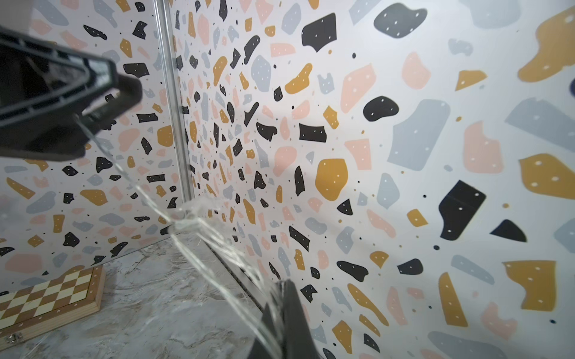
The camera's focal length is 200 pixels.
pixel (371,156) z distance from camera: 25.1 cm
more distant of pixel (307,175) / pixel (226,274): Pixel (226,274)
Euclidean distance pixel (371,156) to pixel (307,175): 11.0 cm
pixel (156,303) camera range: 46.4 cm
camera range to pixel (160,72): 61.0 cm
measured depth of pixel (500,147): 17.0 cm
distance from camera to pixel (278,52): 32.5 cm
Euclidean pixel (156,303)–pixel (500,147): 63.2 cm
